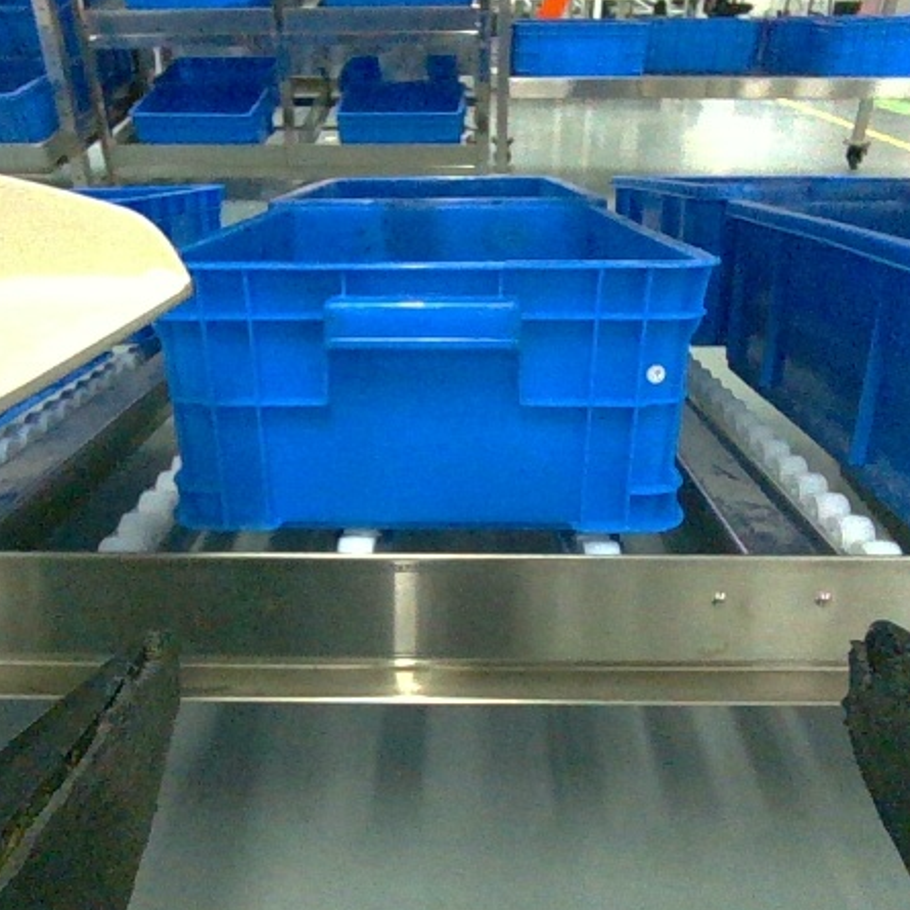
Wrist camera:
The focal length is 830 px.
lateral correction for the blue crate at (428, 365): Left.
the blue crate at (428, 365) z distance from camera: 46.7 cm.
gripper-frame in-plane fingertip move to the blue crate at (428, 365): Left 1.6 cm / down 10.1 cm.
